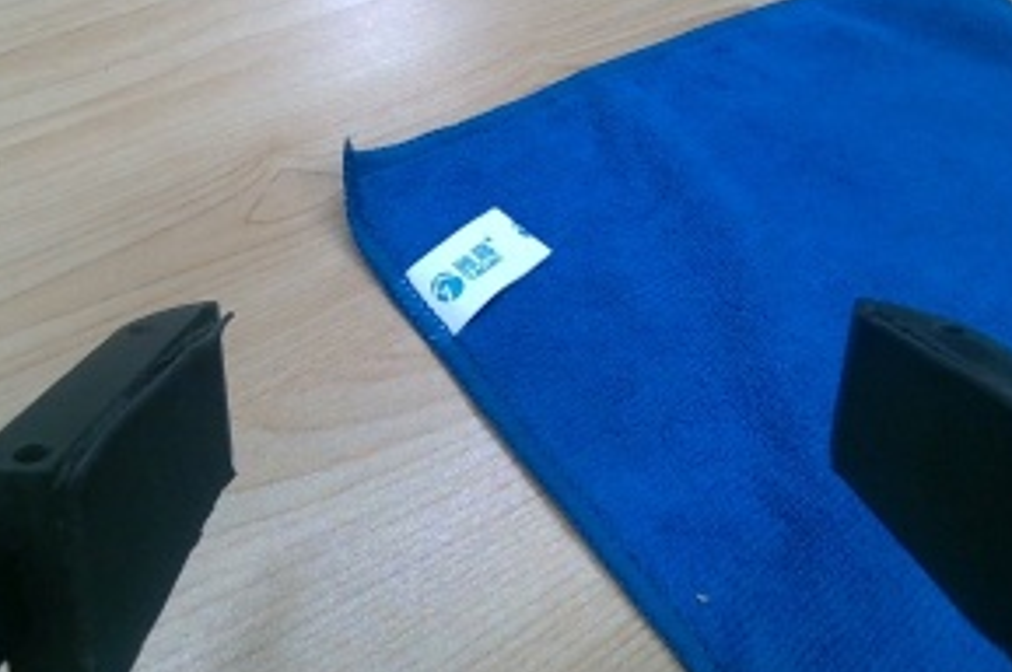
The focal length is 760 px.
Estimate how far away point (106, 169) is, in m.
0.197
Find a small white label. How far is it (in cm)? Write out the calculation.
Location: (477, 264)
Endpoints: (454, 236), (500, 293)
Span in the image = sqrt((500 - 454)^2 + (293 - 236)^2) = 73 px
True span ≈ 2.0 cm
Distance = focal length * true span / span in the image = 760 * 2.0 / 73 = 20.8 cm
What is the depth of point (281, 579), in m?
0.148
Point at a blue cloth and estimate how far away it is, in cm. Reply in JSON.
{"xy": [884, 141], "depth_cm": 24.6}
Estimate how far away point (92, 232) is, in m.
0.185
